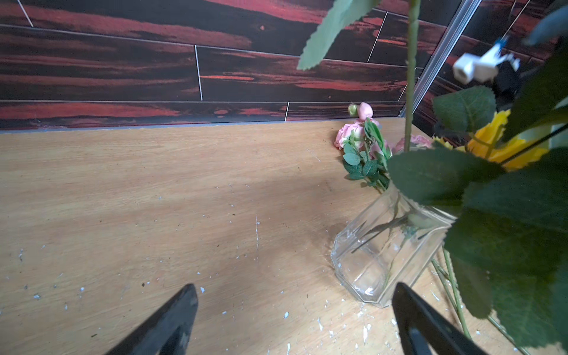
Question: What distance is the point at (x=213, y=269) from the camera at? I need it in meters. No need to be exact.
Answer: 0.26 m

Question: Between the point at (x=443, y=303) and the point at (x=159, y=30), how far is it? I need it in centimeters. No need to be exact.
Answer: 62 cm

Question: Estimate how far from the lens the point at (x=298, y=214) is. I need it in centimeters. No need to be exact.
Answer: 35 cm

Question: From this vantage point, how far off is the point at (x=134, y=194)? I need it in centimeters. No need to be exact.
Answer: 31 cm

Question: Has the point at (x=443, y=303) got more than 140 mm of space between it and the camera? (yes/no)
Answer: yes

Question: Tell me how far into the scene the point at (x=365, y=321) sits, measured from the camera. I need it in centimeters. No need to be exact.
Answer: 25 cm

